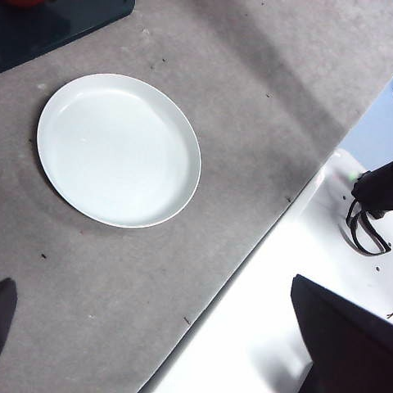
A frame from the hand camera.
Q: What forward advance puts the fingertips level with the white plate at 119,149 (inches)? Format: JSON
A: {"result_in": 12.3}
Q: So if I just push forward from here, do I pass within 1 inch of the white plate at 119,149? Format: JSON
A: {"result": false}
